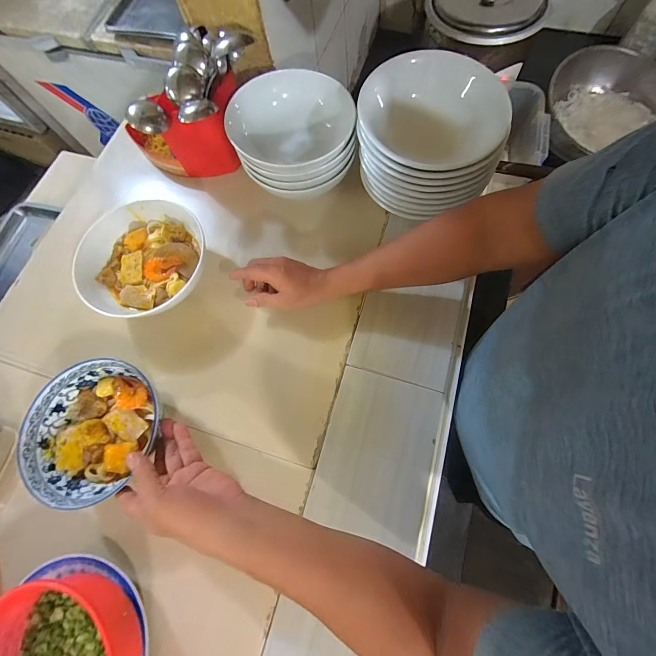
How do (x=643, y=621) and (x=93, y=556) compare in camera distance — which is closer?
(x=643, y=621)

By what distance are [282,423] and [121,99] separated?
1.36 meters

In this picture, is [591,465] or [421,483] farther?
[421,483]

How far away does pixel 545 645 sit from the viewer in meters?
0.22

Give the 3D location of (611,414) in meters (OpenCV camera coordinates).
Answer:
(0.171, 0.051, 0.192)

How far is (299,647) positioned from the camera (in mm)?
400

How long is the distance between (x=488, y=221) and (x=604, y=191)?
0.11 meters

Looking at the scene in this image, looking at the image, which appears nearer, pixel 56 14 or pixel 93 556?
pixel 93 556

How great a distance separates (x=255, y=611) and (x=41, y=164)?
2551mm

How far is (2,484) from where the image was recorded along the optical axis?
499 millimetres

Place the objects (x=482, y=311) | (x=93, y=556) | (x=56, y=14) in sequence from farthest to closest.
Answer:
(x=56, y=14)
(x=482, y=311)
(x=93, y=556)

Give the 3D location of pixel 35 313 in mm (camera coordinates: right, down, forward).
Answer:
(-484, -27, 545)

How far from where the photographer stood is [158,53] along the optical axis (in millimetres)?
912

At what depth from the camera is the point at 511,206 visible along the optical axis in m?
0.32

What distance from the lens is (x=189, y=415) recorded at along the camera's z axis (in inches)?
18.85

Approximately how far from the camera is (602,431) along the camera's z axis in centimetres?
19.6

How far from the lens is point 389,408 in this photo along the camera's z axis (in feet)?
1.56

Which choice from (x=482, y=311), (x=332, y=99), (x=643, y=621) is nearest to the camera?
(x=643, y=621)

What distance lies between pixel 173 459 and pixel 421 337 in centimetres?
36.9

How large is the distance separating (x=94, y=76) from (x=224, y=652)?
5.164 feet

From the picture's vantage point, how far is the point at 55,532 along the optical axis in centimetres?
46.5

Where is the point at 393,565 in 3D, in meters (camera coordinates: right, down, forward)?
(0.067, 0.236, 0.337)

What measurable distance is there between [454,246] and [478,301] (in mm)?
375
